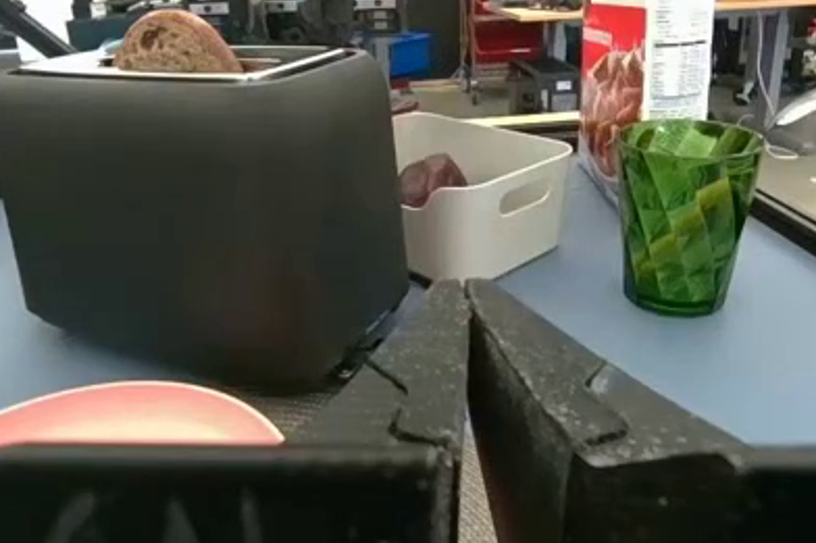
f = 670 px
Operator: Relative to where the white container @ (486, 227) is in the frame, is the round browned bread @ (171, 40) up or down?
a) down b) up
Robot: b) up
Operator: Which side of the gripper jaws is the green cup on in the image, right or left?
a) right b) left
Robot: a) right
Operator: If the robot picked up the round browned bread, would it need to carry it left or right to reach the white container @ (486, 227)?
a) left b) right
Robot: b) right
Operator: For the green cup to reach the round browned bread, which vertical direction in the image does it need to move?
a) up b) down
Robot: a) up
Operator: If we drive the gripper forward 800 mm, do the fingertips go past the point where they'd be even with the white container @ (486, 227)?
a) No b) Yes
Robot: b) Yes
